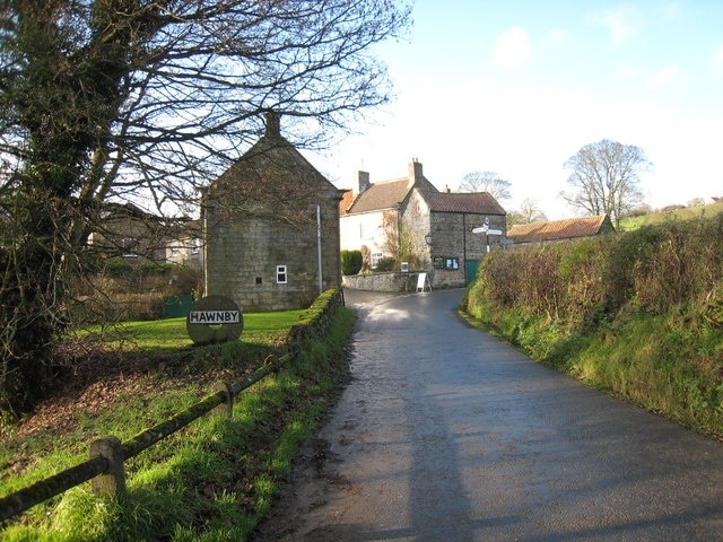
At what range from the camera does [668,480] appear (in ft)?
18.0

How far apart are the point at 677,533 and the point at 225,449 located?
416 cm

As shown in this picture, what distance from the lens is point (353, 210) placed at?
54.9m

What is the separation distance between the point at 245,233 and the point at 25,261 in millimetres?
19077

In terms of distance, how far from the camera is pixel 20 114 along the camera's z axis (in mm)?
9023

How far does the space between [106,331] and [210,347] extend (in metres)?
1.88

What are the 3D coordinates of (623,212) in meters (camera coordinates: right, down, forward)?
(22.59, -5.03, 53.12)

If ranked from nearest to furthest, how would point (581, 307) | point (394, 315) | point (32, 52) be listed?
point (32, 52)
point (581, 307)
point (394, 315)

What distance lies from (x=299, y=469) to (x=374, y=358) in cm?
776

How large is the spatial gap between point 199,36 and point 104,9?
4.57 ft

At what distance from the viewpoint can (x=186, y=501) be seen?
16.4ft

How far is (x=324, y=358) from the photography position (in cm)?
1255

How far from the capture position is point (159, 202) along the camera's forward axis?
9906mm

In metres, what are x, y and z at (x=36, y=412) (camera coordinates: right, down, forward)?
(-5.47, 2.39, 10.37)

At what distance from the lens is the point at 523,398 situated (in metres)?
9.36

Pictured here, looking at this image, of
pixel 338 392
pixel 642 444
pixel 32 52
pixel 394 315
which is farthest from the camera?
pixel 394 315

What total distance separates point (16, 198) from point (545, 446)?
8.38 metres

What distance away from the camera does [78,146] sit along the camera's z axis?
32.9ft

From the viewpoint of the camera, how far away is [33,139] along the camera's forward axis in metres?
9.66

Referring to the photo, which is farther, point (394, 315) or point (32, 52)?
point (394, 315)

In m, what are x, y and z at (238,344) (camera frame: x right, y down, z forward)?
(-2.37, 1.43, 11.88)

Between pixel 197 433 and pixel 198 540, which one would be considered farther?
pixel 197 433
